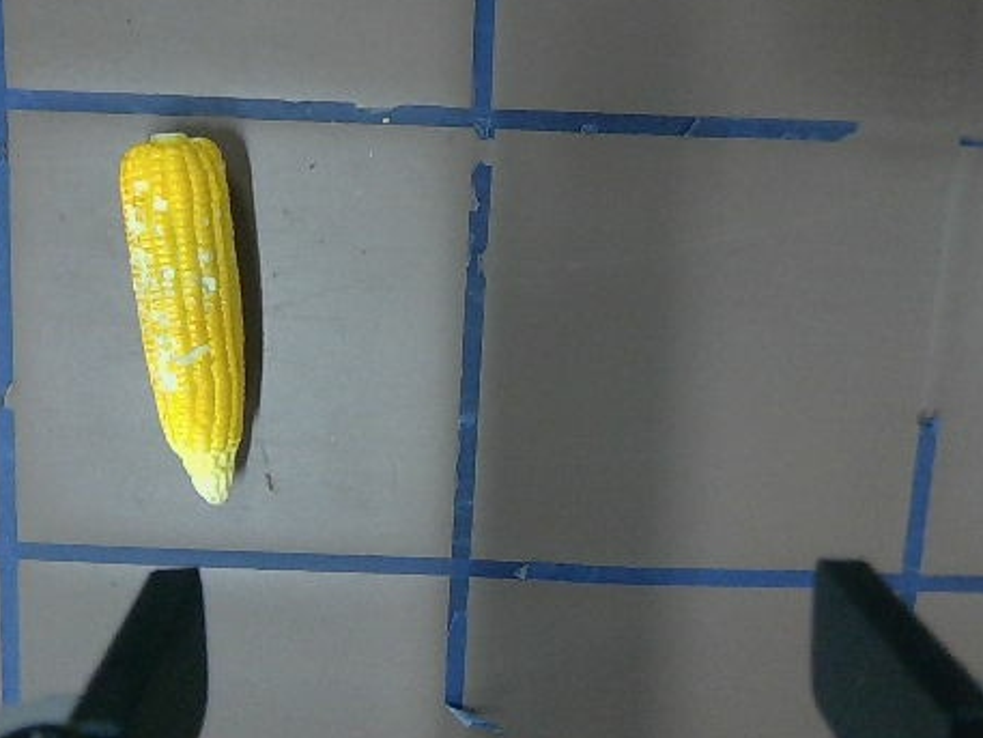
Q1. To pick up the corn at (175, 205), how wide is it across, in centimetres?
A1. I'd estimate 4.6 centimetres.

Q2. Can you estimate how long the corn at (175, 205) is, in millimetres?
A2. About 182 millimetres, I think.

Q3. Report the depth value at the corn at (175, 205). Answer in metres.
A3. Estimated at 0.447 metres.

